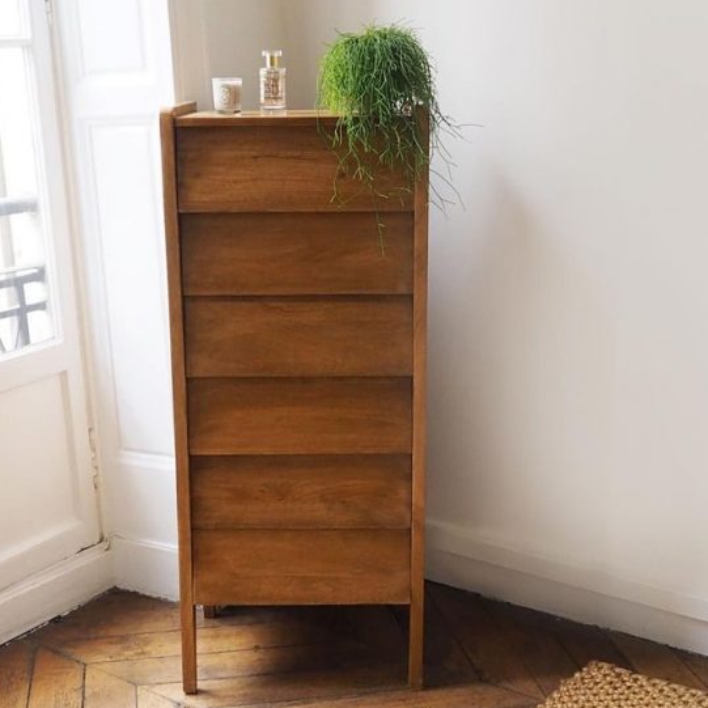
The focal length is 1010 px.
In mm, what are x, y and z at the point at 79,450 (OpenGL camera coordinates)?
(-691, -243, -2526)

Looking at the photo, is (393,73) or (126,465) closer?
(393,73)

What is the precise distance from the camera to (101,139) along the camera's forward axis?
2339 mm

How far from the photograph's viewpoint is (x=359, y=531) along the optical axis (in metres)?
2.10

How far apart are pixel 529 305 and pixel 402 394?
1.48ft

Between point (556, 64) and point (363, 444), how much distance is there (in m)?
0.90

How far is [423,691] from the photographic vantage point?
7.09ft

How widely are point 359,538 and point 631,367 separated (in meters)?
0.69

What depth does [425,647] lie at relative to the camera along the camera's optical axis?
232cm

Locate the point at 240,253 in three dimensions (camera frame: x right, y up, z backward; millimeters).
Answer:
(-223, 197, -1959)

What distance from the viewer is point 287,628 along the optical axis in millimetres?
2397

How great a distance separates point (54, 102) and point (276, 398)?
0.93 m

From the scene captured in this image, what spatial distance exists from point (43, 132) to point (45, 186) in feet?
0.41

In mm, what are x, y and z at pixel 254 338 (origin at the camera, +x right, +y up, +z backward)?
(-197, 31, -1995)

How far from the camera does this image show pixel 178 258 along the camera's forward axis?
195 centimetres

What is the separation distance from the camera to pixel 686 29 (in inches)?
77.2

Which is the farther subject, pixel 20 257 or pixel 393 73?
pixel 20 257

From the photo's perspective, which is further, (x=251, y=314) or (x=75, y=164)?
(x=75, y=164)

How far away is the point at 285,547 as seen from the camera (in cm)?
210

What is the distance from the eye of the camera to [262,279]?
197cm

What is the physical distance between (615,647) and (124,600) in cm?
120
